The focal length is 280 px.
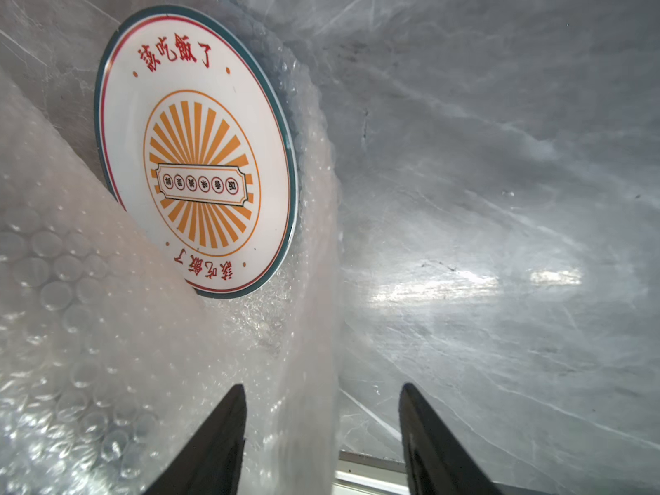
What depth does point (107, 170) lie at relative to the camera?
9.61 inches

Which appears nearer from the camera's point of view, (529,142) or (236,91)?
(529,142)

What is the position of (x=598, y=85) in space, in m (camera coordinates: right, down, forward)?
(0.111, -0.063, 0.116)

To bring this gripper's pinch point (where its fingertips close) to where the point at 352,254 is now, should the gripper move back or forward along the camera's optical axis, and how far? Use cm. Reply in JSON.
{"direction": "forward", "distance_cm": 9.1}

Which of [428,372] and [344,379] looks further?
[344,379]

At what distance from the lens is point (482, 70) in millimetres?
129

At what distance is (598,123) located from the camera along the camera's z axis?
0.395 ft

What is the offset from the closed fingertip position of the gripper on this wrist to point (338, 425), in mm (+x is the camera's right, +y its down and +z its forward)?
(9, 97, 151)

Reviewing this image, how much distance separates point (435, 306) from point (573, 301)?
0.220 feet

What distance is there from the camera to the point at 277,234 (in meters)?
0.199

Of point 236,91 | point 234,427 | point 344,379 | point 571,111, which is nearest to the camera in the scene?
point 234,427

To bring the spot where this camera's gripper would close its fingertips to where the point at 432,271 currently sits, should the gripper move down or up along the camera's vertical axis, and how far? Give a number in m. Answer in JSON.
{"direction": "up", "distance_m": 0.036}

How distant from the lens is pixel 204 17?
16.0 cm

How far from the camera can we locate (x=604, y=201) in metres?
0.128

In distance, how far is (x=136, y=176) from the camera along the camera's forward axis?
0.769 feet

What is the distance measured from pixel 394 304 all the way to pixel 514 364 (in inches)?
2.98

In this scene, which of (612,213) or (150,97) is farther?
(150,97)

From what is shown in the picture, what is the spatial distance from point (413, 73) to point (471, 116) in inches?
1.39

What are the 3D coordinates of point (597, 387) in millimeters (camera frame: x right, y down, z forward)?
(146, 71, 156)

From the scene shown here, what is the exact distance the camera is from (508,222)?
0.146 meters

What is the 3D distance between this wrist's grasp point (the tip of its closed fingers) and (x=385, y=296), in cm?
10.1

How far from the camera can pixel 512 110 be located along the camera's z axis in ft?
0.426

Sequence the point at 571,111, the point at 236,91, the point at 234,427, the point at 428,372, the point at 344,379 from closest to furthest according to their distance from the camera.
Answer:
1. the point at 234,427
2. the point at 571,111
3. the point at 236,91
4. the point at 428,372
5. the point at 344,379

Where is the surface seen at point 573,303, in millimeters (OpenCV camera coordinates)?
(126, 27, 147)

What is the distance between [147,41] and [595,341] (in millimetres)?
315

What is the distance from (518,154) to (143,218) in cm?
28.5

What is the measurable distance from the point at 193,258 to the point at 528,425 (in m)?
0.269
